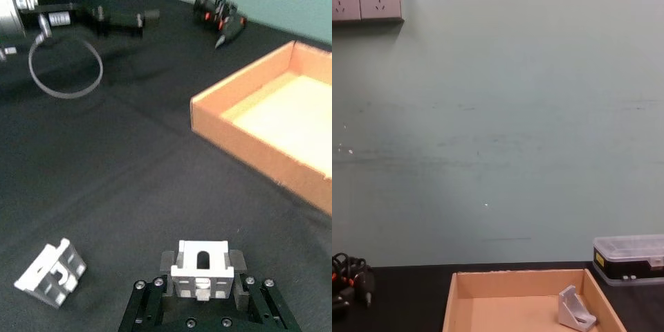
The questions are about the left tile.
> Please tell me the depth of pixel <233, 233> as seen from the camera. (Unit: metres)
About 0.221 m.
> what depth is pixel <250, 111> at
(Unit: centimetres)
Its depth is about 33.2 cm.
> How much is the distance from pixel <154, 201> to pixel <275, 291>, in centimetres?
That's roughly 14.2 cm.
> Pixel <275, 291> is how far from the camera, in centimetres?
I'd say 12.7 cm.
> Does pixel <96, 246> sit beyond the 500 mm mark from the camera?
No
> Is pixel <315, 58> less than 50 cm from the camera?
Yes
